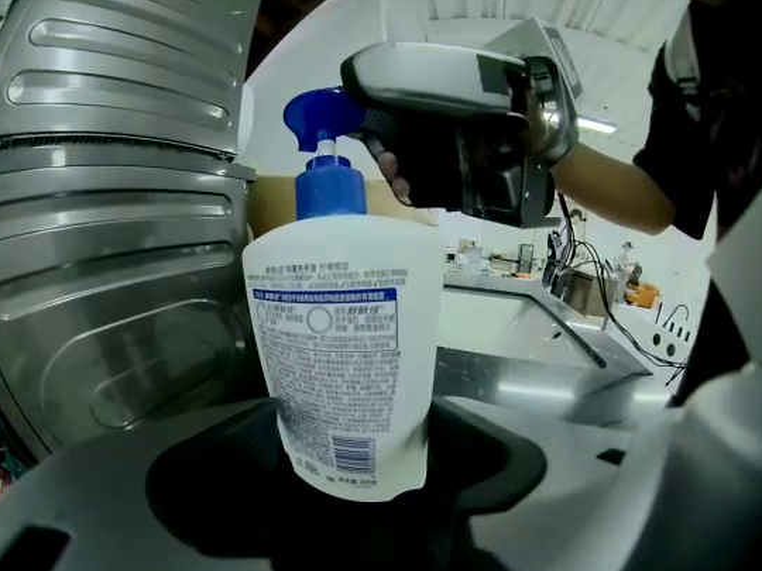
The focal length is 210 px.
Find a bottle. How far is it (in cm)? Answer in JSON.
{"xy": [343, 286], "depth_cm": 5.9}
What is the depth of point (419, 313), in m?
0.065
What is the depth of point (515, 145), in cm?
10.2
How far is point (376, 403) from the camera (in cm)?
6.6
